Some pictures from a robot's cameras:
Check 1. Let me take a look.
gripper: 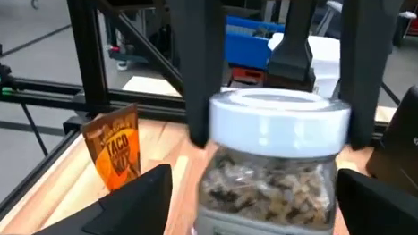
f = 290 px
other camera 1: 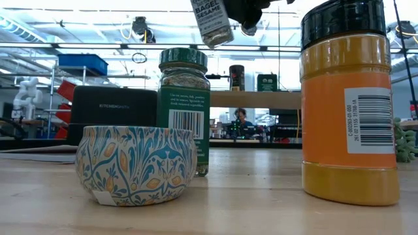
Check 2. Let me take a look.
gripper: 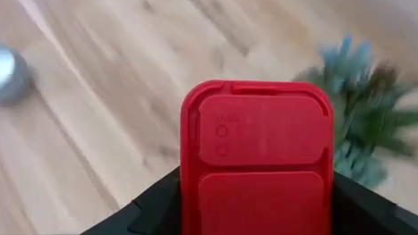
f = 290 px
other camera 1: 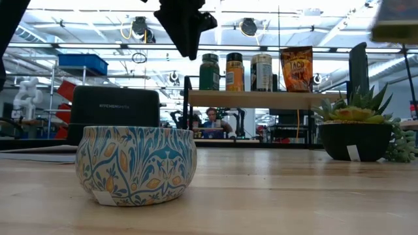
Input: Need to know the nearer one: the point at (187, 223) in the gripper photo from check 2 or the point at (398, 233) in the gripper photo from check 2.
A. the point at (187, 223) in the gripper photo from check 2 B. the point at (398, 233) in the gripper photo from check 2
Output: B
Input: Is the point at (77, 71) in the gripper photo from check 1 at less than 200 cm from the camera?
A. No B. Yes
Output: A
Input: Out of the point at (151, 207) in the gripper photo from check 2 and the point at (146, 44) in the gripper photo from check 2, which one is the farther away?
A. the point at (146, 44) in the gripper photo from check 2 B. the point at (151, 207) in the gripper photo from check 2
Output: A
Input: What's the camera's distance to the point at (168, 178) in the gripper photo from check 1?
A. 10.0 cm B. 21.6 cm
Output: A
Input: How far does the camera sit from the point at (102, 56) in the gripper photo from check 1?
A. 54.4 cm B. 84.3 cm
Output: A
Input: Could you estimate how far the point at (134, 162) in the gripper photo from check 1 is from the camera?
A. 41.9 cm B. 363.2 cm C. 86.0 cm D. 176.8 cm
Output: A
